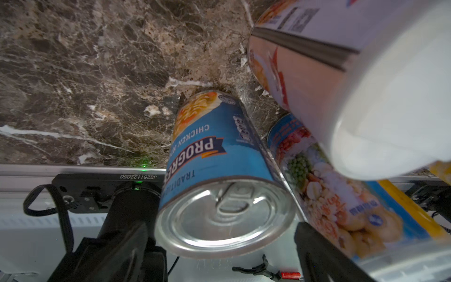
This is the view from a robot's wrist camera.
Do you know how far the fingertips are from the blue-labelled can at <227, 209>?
Around 13 millimeters to the blue-labelled can at <227, 209>.
